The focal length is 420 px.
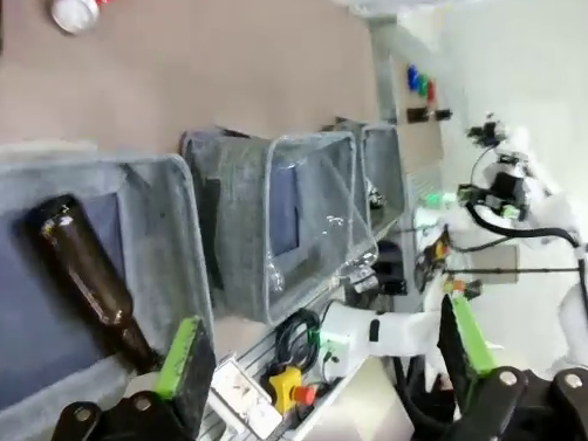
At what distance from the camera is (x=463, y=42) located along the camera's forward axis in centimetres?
343.5

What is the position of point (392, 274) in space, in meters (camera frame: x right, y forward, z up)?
(0.517, 2.176, -0.284)

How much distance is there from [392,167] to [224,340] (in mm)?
640

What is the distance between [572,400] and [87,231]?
340 mm

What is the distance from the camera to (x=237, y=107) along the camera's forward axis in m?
0.572

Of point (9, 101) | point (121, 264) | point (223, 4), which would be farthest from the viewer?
point (223, 4)

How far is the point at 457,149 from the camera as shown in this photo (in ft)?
11.762

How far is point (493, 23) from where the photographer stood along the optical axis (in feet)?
10.644

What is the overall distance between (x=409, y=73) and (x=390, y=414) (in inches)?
66.94

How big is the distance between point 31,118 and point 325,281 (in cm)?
45.4

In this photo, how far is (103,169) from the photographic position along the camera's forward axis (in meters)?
0.372

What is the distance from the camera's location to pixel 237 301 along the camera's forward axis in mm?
478

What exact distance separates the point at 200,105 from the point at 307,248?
0.313 meters

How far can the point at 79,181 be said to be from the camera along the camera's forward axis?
352 millimetres

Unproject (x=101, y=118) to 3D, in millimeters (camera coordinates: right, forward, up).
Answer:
(-189, 380, 98)

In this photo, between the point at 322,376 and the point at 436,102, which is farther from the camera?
the point at 436,102

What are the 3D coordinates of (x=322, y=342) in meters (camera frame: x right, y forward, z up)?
(0.071, 1.042, -0.307)

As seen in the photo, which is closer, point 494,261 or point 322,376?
point 322,376

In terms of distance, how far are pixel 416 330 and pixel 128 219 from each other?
78.3 cm

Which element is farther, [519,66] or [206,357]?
[519,66]

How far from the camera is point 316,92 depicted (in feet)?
2.571

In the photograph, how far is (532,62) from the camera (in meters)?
3.109

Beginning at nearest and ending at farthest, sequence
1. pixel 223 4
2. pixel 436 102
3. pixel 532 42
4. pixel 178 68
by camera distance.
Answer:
pixel 178 68 < pixel 223 4 < pixel 436 102 < pixel 532 42
